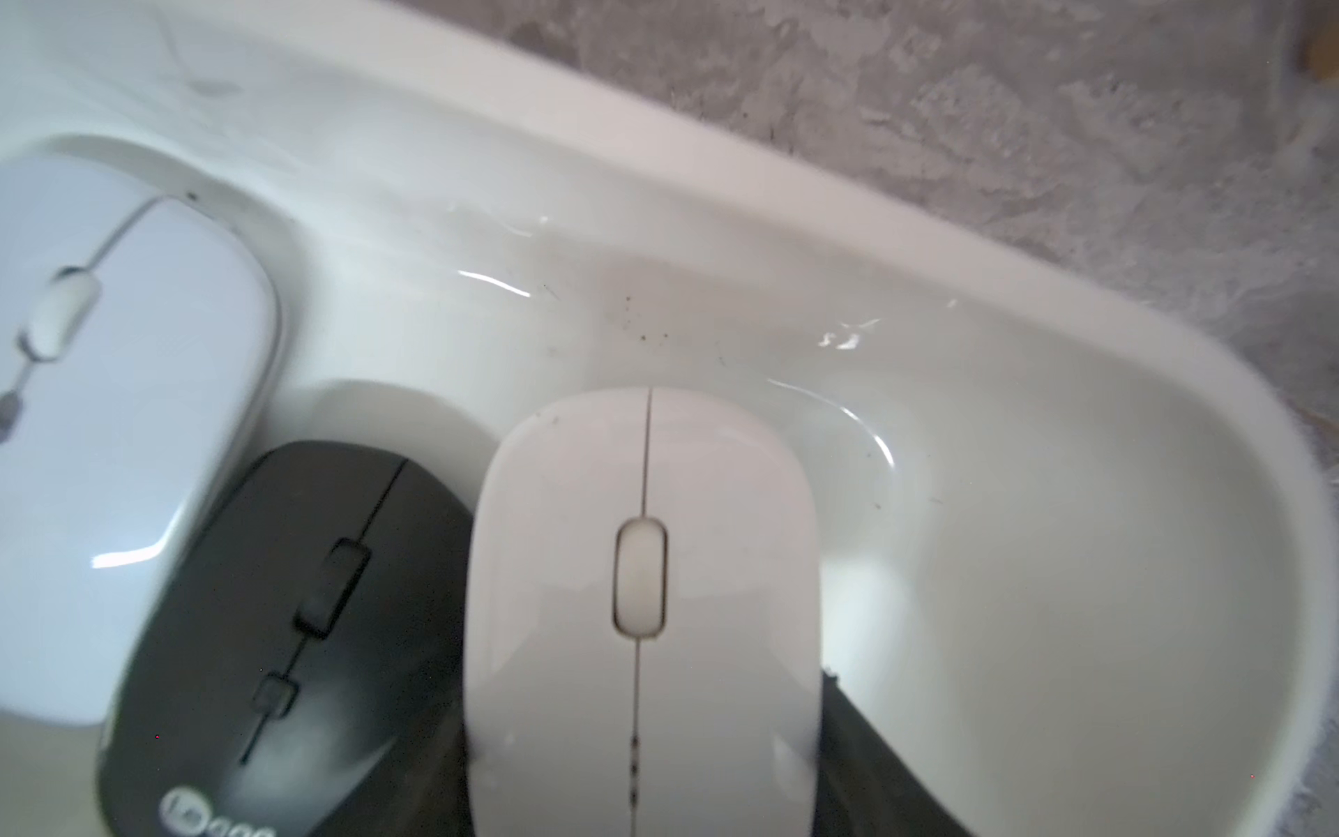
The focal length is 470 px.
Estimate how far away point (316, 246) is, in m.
0.096
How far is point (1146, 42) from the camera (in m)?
0.110
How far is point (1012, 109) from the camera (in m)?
0.111
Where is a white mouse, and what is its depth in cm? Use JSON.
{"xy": [611, 719], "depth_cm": 6.7}
